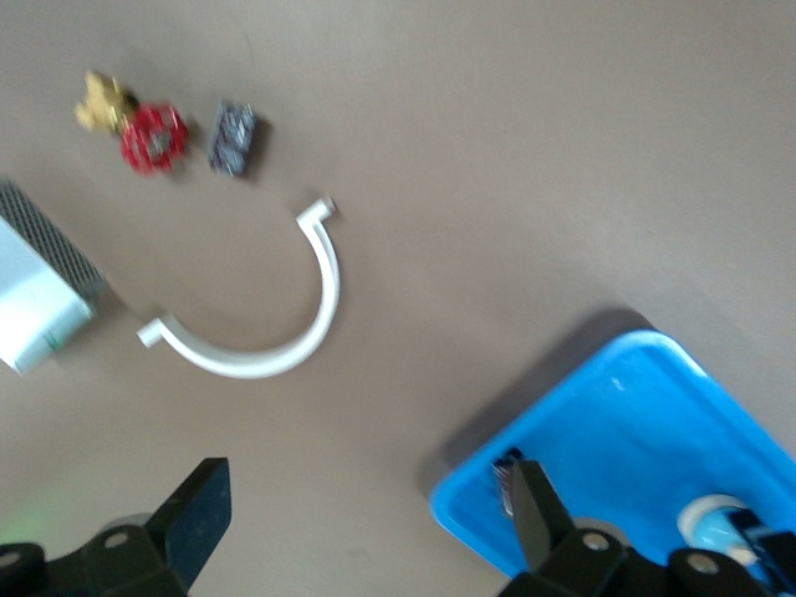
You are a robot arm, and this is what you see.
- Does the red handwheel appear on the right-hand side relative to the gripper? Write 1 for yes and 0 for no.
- 0
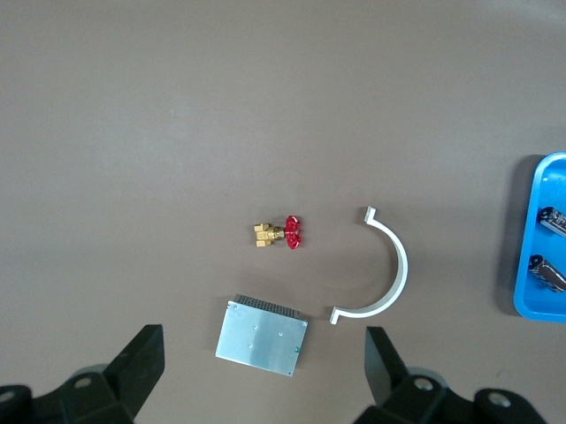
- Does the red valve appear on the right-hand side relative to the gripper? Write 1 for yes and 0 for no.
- 1
